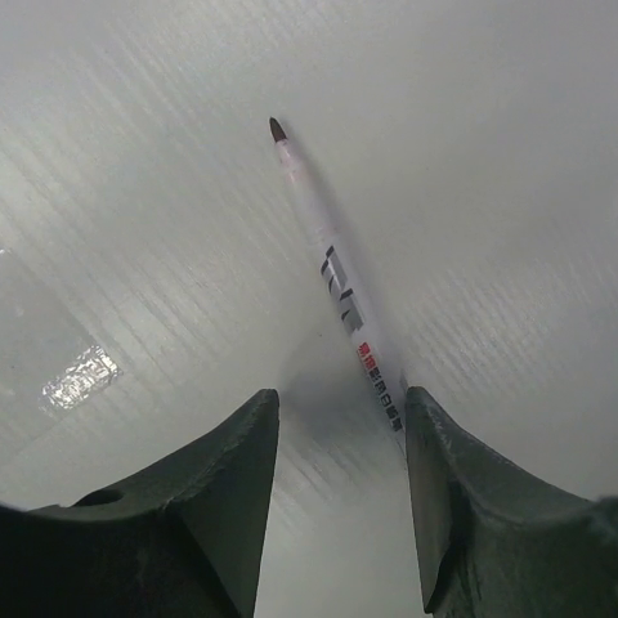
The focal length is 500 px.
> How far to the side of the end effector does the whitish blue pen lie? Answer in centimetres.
0.4 centimetres right
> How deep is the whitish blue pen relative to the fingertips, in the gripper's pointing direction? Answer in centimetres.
approximately 2.1 centimetres
